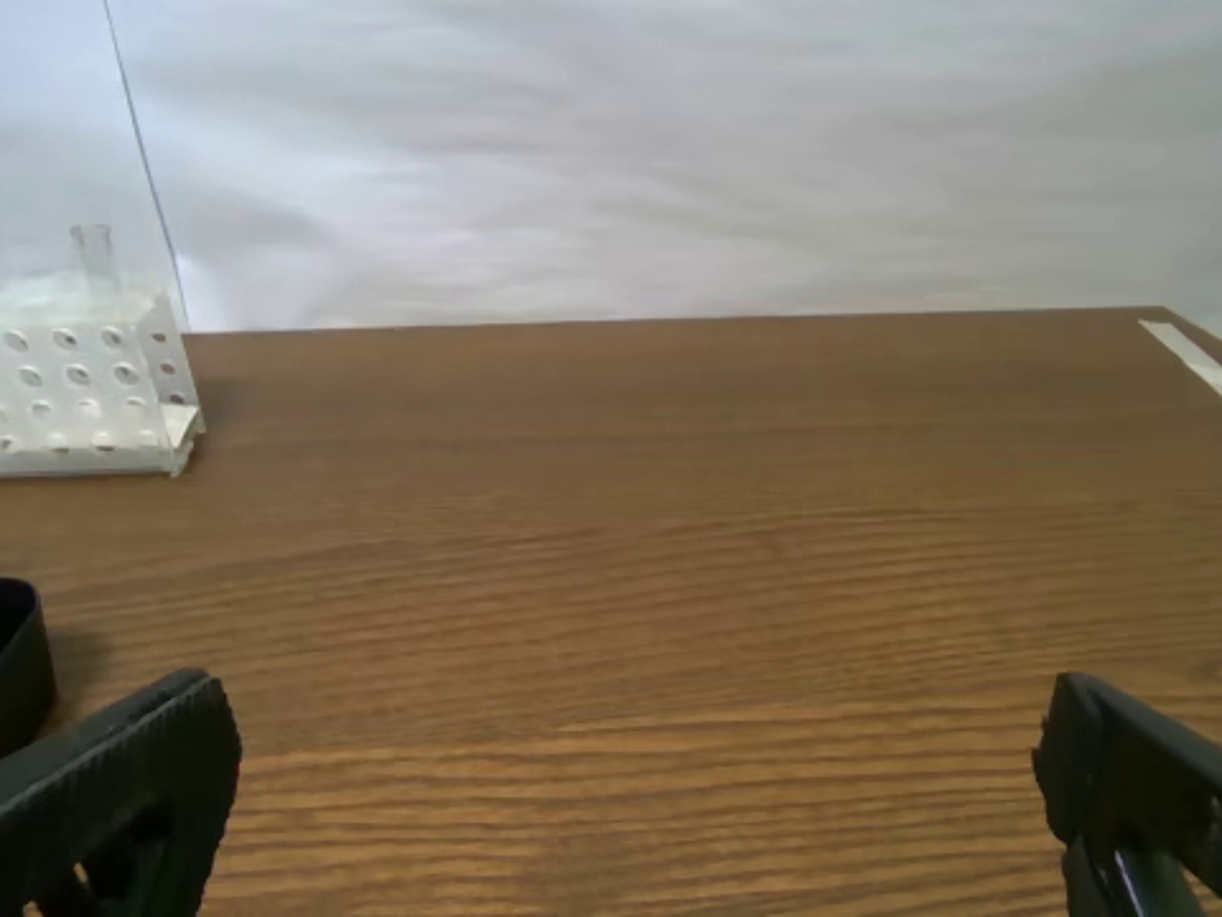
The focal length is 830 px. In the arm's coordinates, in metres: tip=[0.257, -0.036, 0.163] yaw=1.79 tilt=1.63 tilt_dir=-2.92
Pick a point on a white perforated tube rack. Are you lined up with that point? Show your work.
White perforated tube rack: pixel (3, 378)
Spot straight below the gripper: below the image
Gap right in the image ≈ -0.332 m
Gap up in the image ≈ 0.282 m
Image right, in the arm's axes = (cos(yaw), sin(yaw)) = (cos(1.79), sin(1.79)) = (-0.217, 0.976)
Image up, in the arm's axes = (-sin(yaw), cos(yaw)) = (-0.976, -0.217)
Move = gap right × image right + gap up × image up = -0.332 × (-0.217, 0.976) + 0.282 × (-0.976, -0.217) = (-0.203, -0.385) m
Goal = tip + move = (0.257, -0.036) + (-0.203, -0.385) = (0.054, -0.421) m
Distance to move = √((-0.203)² + (-0.385)²) = 0.435 m
Lined up (within 0.02 m)? 0.435 ≥ 0.02, so no
